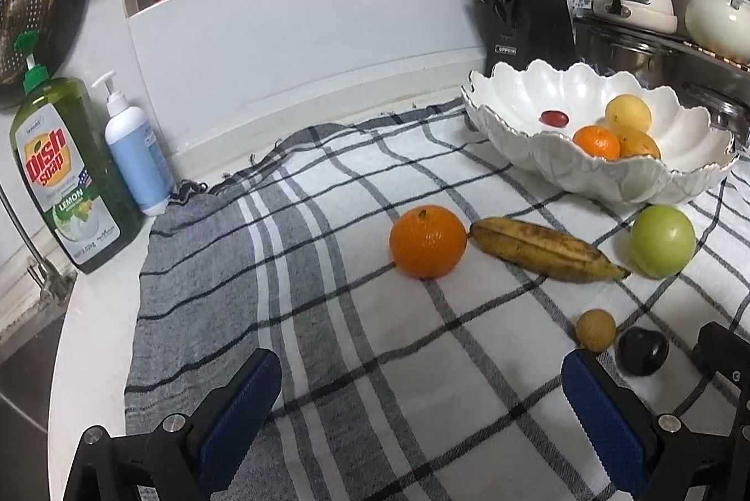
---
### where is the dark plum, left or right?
right

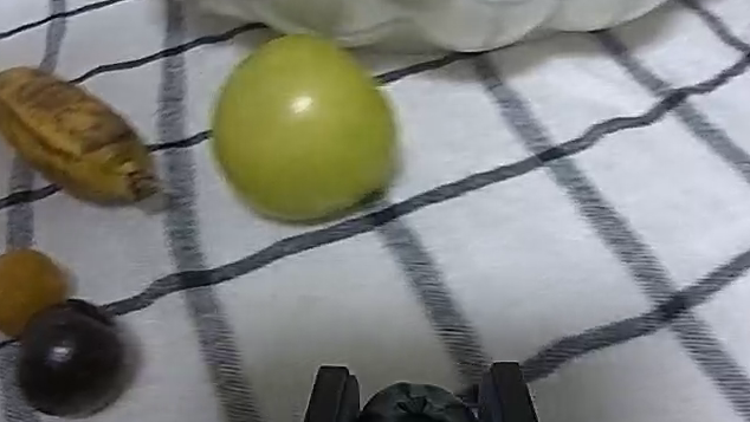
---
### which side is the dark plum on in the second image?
left

